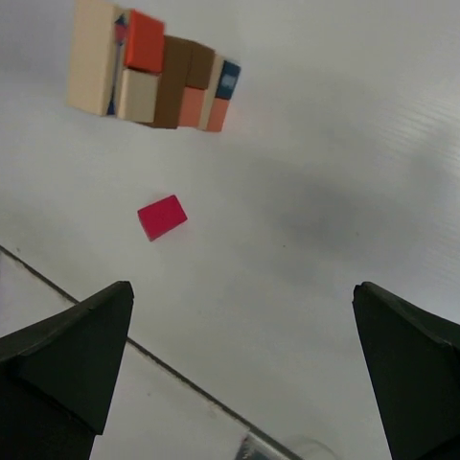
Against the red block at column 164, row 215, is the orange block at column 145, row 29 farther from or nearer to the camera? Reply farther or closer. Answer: closer
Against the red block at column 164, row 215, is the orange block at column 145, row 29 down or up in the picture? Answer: up
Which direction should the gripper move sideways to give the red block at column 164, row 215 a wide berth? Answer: right
